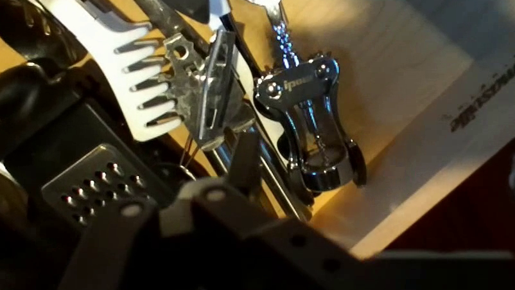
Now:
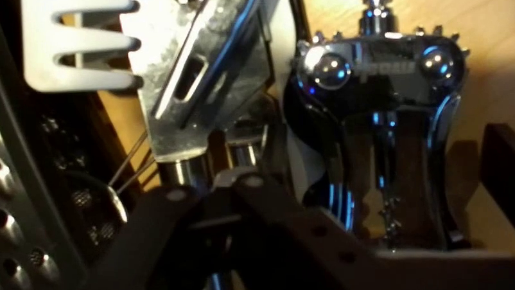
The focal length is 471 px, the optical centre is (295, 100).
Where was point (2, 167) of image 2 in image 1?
[137, 177]
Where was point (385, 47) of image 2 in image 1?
[296, 71]
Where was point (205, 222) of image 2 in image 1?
on the gripper
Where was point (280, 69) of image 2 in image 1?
[248, 88]
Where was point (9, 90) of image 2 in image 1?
[128, 145]
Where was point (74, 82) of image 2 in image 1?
[157, 132]
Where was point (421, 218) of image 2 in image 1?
[334, 140]
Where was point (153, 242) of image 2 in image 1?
on the gripper
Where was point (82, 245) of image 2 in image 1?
hidden
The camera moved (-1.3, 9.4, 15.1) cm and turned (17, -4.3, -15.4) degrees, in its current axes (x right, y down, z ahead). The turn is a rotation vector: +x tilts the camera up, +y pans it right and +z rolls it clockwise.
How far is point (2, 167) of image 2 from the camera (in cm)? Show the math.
In image 1: (137, 177)
Lens distortion: small
Without the rotation = (137, 177) rotated by (-17, 4.3, 15.4) degrees = (129, 282)
Parallax in x = 129 - 2 = 127 px
Pixels from centre = 129 - 295 = -166 px
Depth = (focal length * move right - pixels from centre * move ahead) / parallax = (471 * (-1.3) - (-166) * 15.1) / 127 = (-612.3 - (-2506.6)) / 127 = 1894.3 / 127 = 14.9 cm
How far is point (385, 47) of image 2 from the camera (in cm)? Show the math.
In image 1: (296, 71)
Lens distortion: small
Without the rotation = (296, 71) rotated by (-17, 4.3, 15.4) degrees = (320, 218)
Parallax in y = 218 - 47 = 171 px
Pixels from centre = 218 - 100 = 118 px
Depth = (focal length * move down - pixels from centre * move ahead) / parallax = (471 * 9.4 - 118 * 15.1) / 171 = (4427.4 - 1781.8) / 171 = 2645.6 / 171 = 15.5 cm
